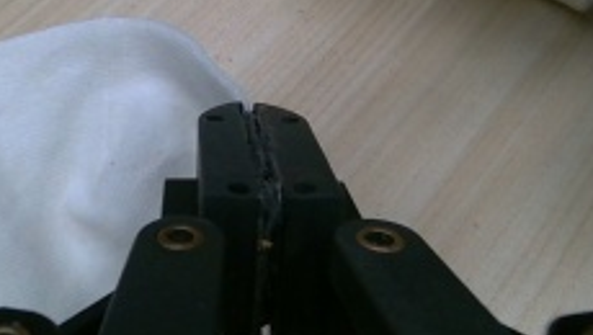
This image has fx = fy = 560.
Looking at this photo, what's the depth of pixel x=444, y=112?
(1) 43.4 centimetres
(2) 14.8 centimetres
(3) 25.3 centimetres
2
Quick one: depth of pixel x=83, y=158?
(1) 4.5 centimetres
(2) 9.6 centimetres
2
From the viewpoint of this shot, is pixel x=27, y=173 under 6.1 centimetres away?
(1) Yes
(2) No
2
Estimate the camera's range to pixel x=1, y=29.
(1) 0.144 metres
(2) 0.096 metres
1
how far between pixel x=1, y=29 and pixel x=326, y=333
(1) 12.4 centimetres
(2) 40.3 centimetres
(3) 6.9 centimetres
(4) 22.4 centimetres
1
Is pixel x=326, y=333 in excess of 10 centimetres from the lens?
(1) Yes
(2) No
2
